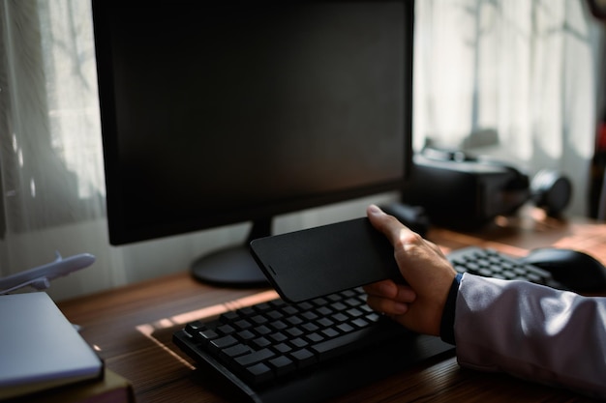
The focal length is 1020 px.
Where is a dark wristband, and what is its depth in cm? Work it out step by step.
Pixel: (450, 312)
Opposite edges: (445, 341), (459, 273)
Size in the image = √((459 − 445)² + (341 − 273)²) = 69 px
Actual size ≈ 6.6 cm
Distance from the camera = focal length × actual size ÷ size in the image = 1020 × 6.6 ÷ 69 = 97.6 cm
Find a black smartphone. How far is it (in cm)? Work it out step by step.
Pixel: (326, 260)
Opposite edges: (258, 264), (392, 254)
Size in the image = √((392 − 258)² + (264 − 254)²) = 134 px
Actual size ≈ 12.5 cm
Distance from the camera = focal length × actual size ÷ size in the image = 1020 × 12.5 ÷ 134 = 95.1 cm
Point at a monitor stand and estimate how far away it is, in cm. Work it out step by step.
Pixel: (233, 263)
Opposite edges: (201, 281), (270, 234)
Size in the image = √((270 − 201)² + (281 − 234)²) = 83 px
Actual size ≈ 9.9 cm
Distance from the camera = focal length × actual size ÷ size in the image = 1020 × 9.9 ÷ 83 = 121.7 cm
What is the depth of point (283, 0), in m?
1.13
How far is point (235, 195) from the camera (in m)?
1.15
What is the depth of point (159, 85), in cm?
106.0
